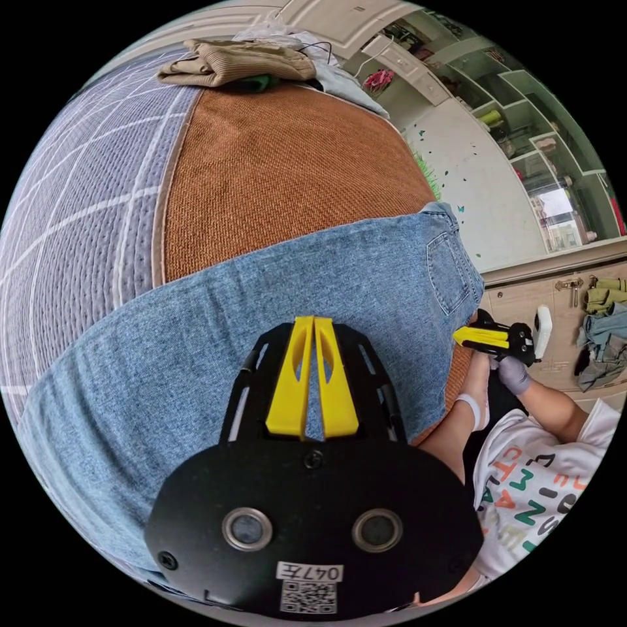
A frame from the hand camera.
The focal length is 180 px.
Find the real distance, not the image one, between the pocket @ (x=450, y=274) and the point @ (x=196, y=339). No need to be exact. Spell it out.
eighty-eight centimetres
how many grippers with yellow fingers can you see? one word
Two
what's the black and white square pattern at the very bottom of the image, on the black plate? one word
Barcode
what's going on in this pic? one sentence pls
A black gripper with yellow fingers is over blue denim clothing laid on a brown woven surface, with a person in a white lettered t-shirt at the right holding a second gripper and folded clothes at the top.
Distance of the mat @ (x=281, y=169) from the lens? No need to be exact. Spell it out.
forty centimetres
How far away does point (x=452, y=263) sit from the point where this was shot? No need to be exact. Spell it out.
sixty-six centimetres
